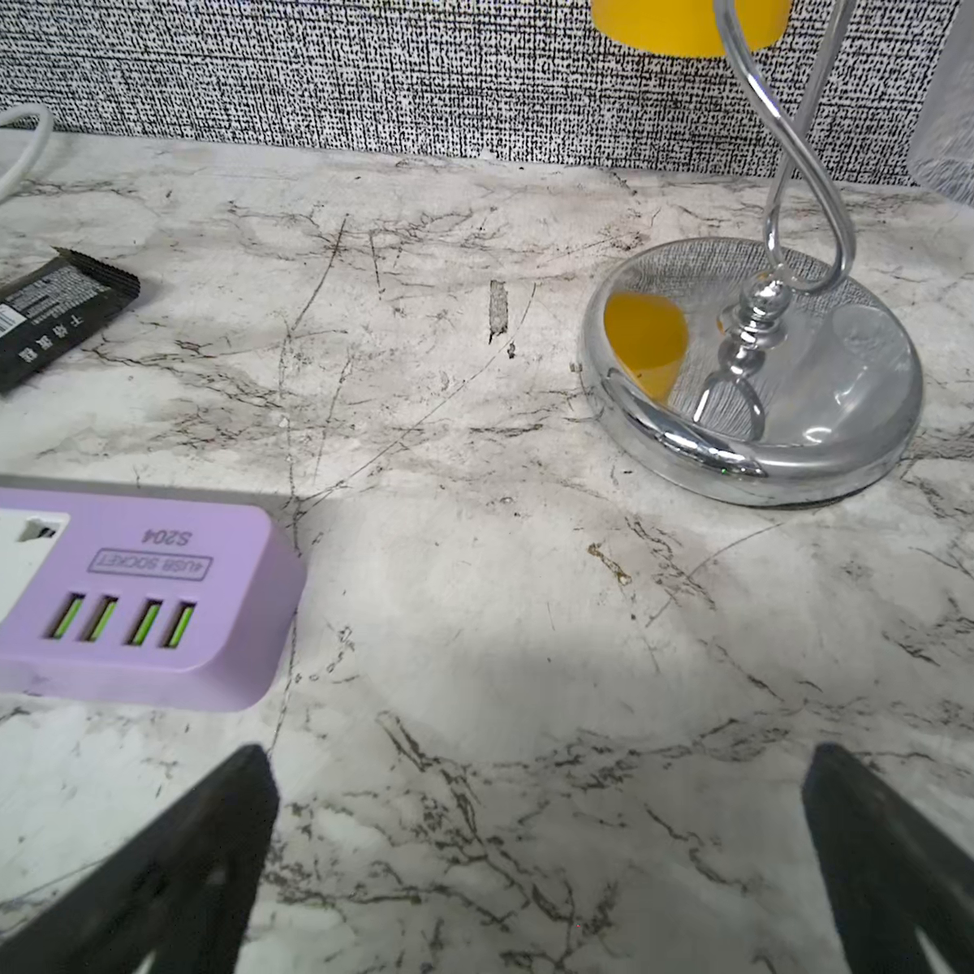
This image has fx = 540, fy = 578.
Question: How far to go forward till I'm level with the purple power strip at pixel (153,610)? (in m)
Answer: Around 0.055 m to go.

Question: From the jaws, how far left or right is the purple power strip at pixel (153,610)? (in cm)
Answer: It's 10.8 cm to the left.

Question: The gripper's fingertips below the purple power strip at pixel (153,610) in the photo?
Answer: Yes.

